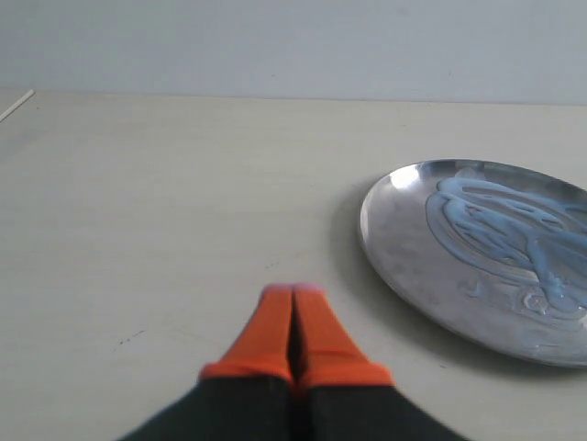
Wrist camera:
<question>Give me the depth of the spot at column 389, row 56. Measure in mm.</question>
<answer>~621 mm</answer>
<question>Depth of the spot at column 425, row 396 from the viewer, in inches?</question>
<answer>~11.1 in</answer>
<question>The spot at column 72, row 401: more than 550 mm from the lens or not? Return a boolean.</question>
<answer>false</answer>
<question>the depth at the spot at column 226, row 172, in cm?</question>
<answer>~48.5 cm</answer>
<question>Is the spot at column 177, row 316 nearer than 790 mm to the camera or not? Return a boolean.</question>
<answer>true</answer>
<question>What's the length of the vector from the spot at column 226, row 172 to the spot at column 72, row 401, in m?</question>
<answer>~0.266 m</answer>
